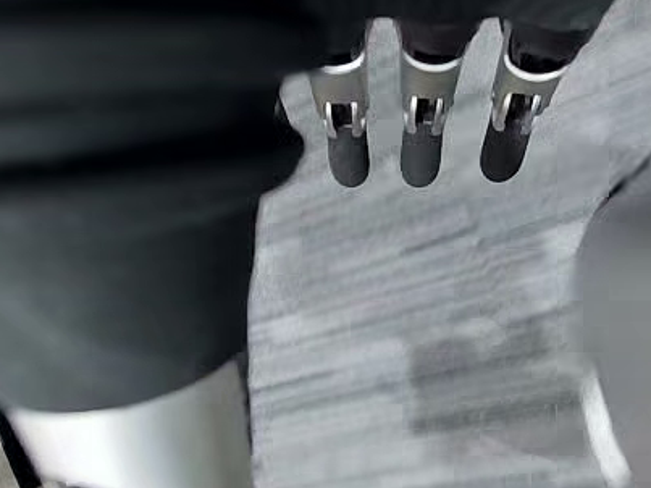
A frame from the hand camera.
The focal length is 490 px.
<question>What is the distance between the camera and the spot at column 352, row 430 (centimeters)? A rough figure will do.</question>
<answer>around 71 cm</answer>
<question>What's the camera's distance to the spot at column 482, row 387 (centimeters)? A rough figure will do.</question>
<answer>around 62 cm</answer>
<question>Does the spot at column 306, row 254 appear closer to the camera than the spot at column 222, row 278 in this picture?</question>
<answer>no</answer>
<question>Does the spot at column 285, row 364 fall at a range of less than 40 cm from the camera?</question>
<answer>no</answer>
<question>The spot at column 222, row 278 and the spot at column 351, row 430: distance (centimeters)? A rough figure will do.</question>
<answer>around 70 cm</answer>
<question>Which of the spot at column 351, row 430 and the spot at column 449, row 7 is at the greater distance from the camera?</question>
<answer>the spot at column 351, row 430</answer>
